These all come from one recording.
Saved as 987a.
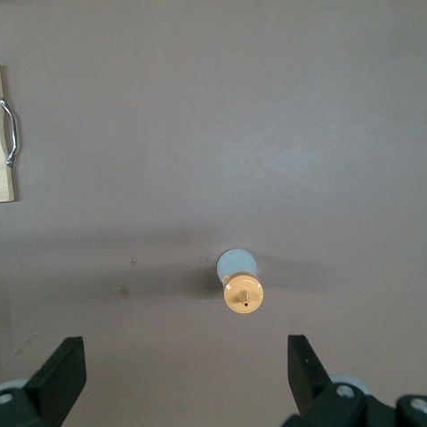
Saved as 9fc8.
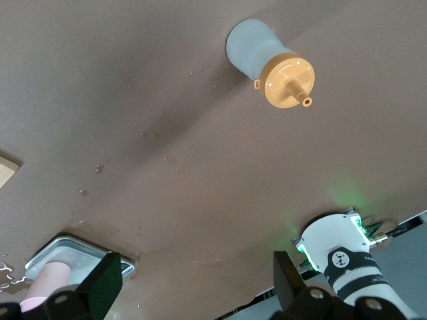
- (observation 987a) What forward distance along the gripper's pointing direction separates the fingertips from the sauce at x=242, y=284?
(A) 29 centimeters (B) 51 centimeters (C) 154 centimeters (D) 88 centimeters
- A
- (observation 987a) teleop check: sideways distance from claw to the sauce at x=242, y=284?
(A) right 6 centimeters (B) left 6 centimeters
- A
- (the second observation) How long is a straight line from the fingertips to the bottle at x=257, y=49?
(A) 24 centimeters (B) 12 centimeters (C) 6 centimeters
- A
